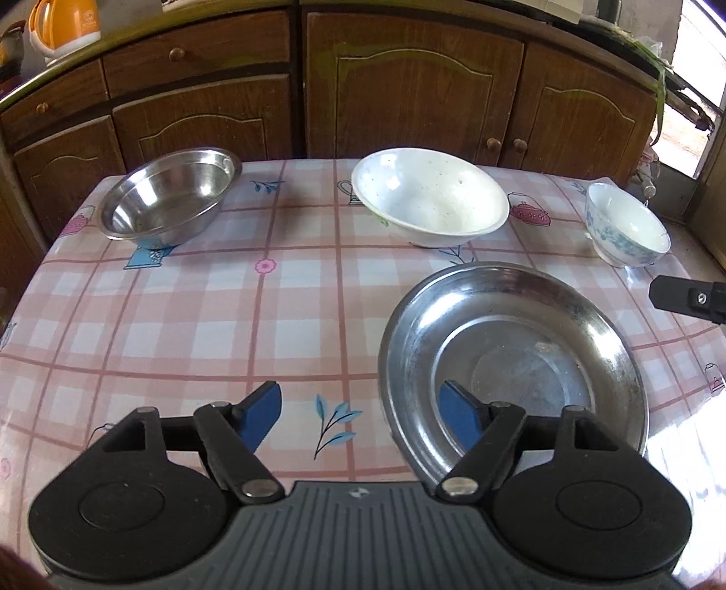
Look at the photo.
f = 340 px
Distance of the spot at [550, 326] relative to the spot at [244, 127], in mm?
569 mm.
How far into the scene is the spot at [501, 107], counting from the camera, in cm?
49.0 cm.
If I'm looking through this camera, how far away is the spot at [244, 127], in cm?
52.0 cm.
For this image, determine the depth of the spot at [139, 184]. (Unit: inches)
12.3 in.
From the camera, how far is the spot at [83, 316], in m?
0.240 m.
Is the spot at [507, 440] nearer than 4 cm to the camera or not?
Nope.
